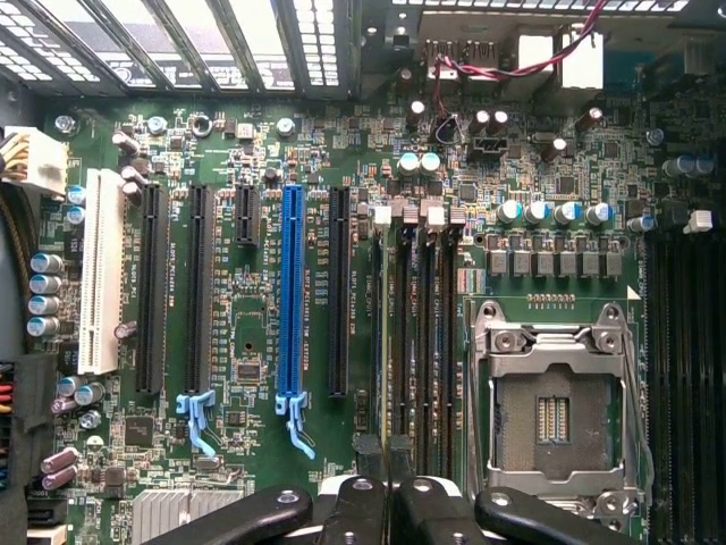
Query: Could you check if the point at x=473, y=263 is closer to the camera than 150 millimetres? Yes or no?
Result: No
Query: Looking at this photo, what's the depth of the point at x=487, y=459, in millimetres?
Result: 195 millimetres from the camera.
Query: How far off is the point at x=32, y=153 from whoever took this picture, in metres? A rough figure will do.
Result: About 0.18 metres.
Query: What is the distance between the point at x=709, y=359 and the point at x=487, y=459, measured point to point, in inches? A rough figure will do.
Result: I get 4 inches.
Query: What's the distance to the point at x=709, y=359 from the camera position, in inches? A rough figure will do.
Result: Somewhere near 8 inches.
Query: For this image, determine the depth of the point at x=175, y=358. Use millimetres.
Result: About 198 millimetres.
